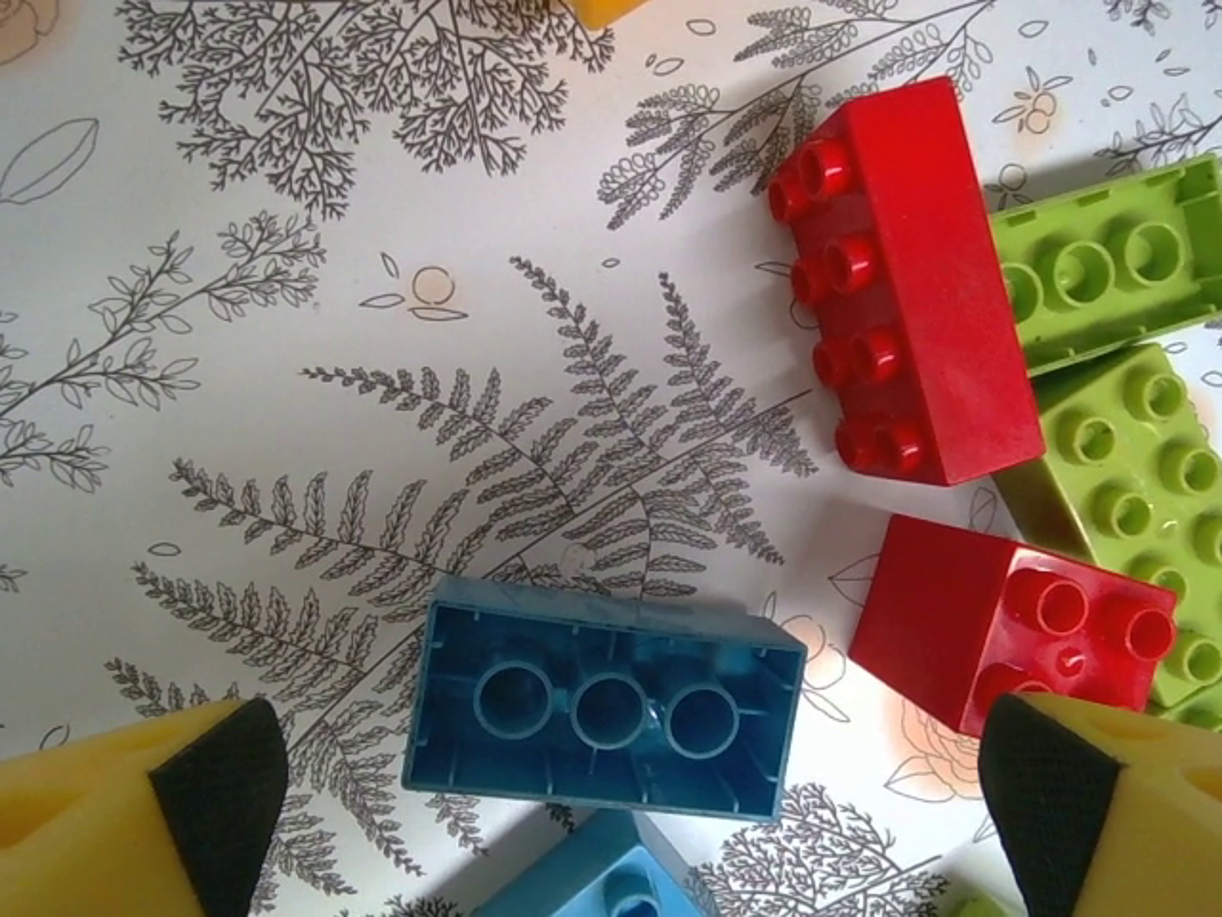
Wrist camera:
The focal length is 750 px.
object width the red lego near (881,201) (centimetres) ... 3.3
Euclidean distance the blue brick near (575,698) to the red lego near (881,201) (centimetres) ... 9.4
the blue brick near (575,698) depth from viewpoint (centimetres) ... 12.3
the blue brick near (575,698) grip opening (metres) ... 0.034
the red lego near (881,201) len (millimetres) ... 63
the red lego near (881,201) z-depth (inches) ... 4.6
